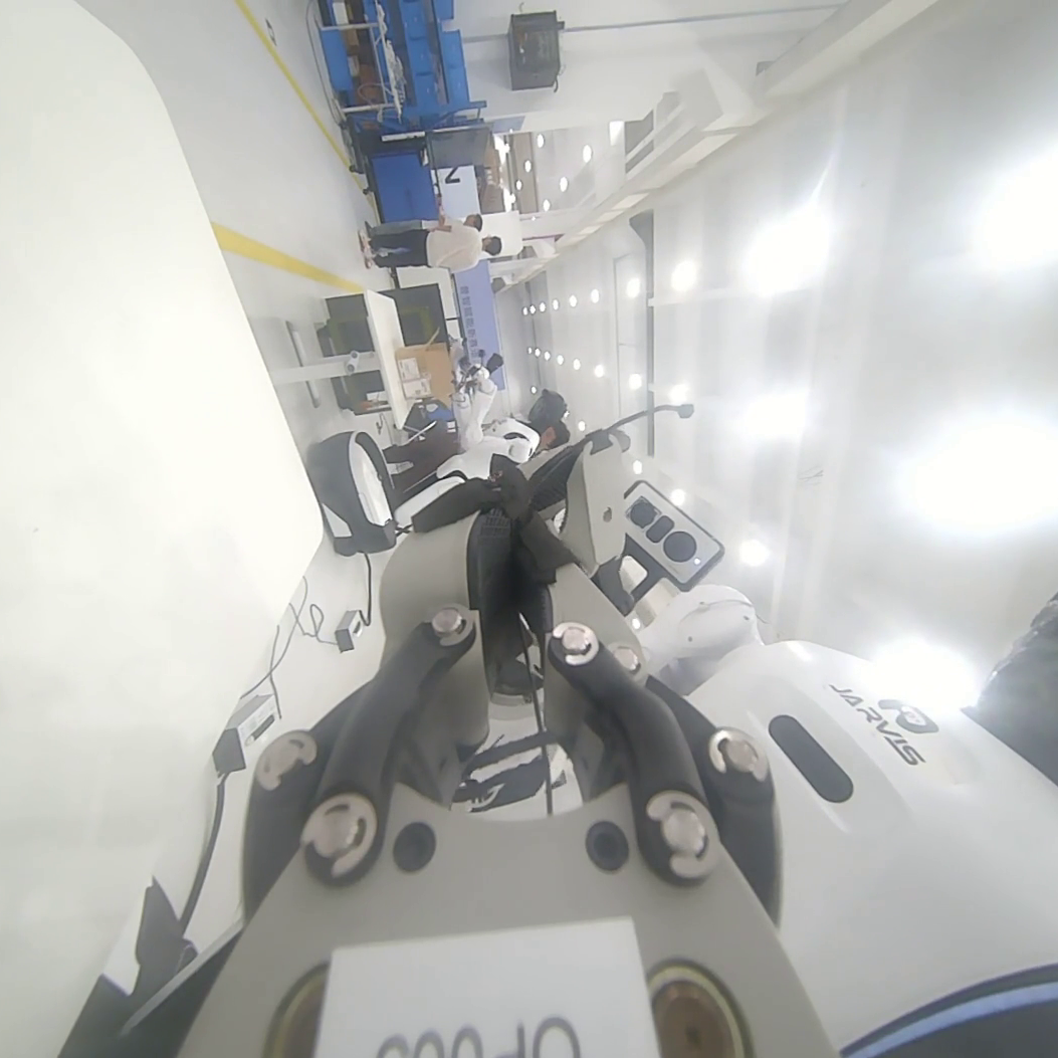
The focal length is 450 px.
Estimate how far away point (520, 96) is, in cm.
488.7
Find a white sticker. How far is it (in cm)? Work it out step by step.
Location: (482, 990)
Endpoints: (324, 989), (646, 989)
Size in pixels = 646 − 324 = 322 px
Actual size ≈ 3.8 cm
Depth = focal length × actual size / size in pixels = 450 × 3.8 / 322 = 5.3 cm
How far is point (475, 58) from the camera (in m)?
4.79
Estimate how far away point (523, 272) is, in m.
7.29
